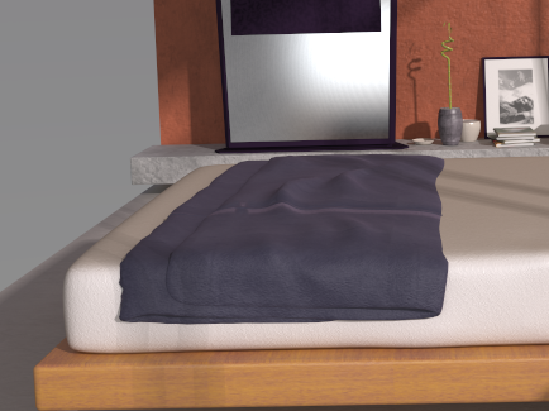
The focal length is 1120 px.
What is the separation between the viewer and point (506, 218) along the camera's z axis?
3464 millimetres

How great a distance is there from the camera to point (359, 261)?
304 centimetres

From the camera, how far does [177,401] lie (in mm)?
3130

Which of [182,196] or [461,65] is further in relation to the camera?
[461,65]

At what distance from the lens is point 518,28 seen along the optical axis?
24.3 feet

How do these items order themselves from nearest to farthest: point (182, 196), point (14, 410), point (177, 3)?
point (14, 410), point (182, 196), point (177, 3)

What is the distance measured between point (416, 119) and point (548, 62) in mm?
975

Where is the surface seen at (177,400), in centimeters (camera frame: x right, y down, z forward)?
(-25, 52, 313)

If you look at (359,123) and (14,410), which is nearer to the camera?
(14,410)

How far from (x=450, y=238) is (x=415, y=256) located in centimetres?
24

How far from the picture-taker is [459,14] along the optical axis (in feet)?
24.4

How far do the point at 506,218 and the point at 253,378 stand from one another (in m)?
0.96

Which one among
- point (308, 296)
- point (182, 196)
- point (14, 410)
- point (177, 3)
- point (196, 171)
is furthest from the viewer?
point (177, 3)

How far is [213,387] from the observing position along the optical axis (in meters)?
3.11

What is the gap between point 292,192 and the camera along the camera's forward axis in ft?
12.4

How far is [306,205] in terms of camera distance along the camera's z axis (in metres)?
3.67

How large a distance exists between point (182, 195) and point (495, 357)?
155 centimetres

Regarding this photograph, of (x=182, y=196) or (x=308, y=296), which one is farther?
(x=182, y=196)

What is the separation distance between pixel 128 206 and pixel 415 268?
433 centimetres

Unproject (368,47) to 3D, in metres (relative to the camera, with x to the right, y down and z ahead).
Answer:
(0.60, -1.01, 7.12)

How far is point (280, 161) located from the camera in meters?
4.54

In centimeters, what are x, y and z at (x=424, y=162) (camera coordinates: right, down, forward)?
(60, -17, 451)

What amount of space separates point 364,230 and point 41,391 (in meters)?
0.98
